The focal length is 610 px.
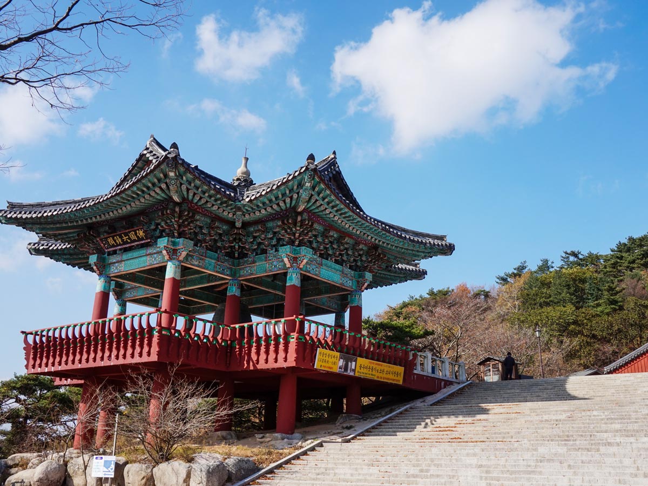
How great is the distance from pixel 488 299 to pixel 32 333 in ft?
196

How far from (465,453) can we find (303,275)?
11728mm

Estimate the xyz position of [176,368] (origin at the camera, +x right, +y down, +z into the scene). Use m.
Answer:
(-4.22, 3.59, 17.56)

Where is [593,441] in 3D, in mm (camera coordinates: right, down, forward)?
(6036, 4441, 13758)

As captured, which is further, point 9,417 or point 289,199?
point 9,417

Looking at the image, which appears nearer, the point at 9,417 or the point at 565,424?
the point at 565,424

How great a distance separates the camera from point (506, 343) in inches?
1804

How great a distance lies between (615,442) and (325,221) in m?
11.5

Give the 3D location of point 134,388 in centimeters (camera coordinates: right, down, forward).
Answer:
(-555, 427, 1803)

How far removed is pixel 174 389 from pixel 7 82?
13.6 meters

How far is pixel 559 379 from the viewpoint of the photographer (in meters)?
22.3

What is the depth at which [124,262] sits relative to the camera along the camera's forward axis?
22359 millimetres

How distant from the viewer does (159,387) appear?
18.5 m

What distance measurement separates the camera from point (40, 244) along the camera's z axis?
2517 centimetres

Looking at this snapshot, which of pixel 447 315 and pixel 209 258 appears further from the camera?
pixel 447 315

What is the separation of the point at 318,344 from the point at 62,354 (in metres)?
8.48

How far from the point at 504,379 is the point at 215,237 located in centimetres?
1443

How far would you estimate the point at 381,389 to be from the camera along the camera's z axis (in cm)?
2277

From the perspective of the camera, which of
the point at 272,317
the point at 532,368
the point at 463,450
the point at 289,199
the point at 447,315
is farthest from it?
the point at 447,315

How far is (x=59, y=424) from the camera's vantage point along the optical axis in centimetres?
2153

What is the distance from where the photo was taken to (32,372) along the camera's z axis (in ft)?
67.8

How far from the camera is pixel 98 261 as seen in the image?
22859 millimetres

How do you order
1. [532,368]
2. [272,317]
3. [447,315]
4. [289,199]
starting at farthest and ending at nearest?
[447,315]
[532,368]
[272,317]
[289,199]
